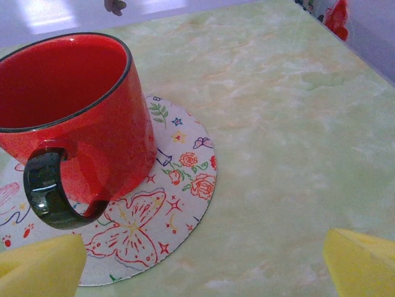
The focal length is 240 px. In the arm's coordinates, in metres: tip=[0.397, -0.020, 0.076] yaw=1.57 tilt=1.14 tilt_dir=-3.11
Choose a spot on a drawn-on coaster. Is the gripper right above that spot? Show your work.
Drawn-on coaster: at (179, 192)
Going straight down, the gripper lands at: (212, 280)
Gap right in the picture ≈ -0.022 m
Gap up in the picture ≈ 0.059 m
Picture right, in the arm's axes = (cos(yaw), sin(yaw)) = (cos(1.57), sin(1.57)) = (0.001, 1.000)
Picture up, in the arm's axes = (-sin(yaw), cos(yaw)) = (-1.000, 0.001)
Move = gap right × picture right + gap up × picture up = -0.022 × (0.001, 1.000) + 0.059 × (-1.000, 0.001) = (-0.059, -0.022) m
New position = tip + move = (0.397, -0.020) + (-0.059, -0.022) = (0.338, -0.042) m
Length of the move = √((-0.059)² + (-0.022)²) = 0.063 m
Lined up (within 0.02 m)? 0.063 ≥ 0.02, so no
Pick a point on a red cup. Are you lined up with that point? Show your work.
Red cup: at (80, 117)
Going straight down, the gripper lands at: (212, 280)
Gap right in the picture ≈ -0.054 m
Gap up in the picture ≈ 0.050 m
Picture right, in the arm's axes = (cos(yaw), sin(yaw)) = (cos(1.57), sin(1.57)) = (0.001, 1.000)
Picture up, in the arm's axes = (-sin(yaw), cos(yaw)) = (-1.000, 0.001)
Move = gap right × picture right + gap up × picture up = -0.054 × (0.001, 1.000) + 0.050 × (-1.000, 0.001) = (-0.050, -0.054) m
New position = tip + move = (0.397, -0.020) + (-0.050, -0.054) = (0.347, -0.074) m
Length of the move = √((-0.050)² + (-0.054)²) = 0.074 m
Lined up (within 0.02 m)? 0.074 ≥ 0.02, so no
